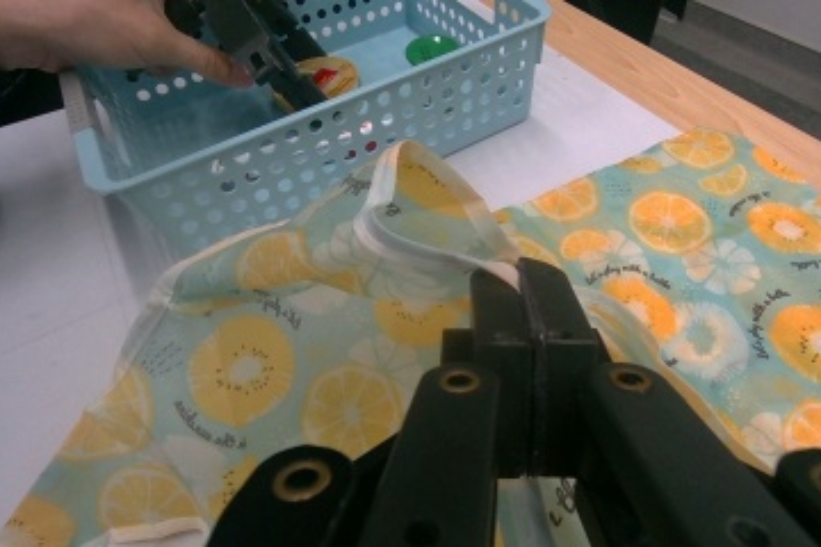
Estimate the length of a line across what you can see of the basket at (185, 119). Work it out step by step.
Actual size ≈ 28.1 cm
Opposite edges: (83, 177), (543, 29)
Apparent size = sqrt((543 - 83)^2 + (177 - 29)^2) = 483 px
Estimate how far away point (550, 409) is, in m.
0.081
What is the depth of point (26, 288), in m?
0.314
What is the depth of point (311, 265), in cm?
16.8
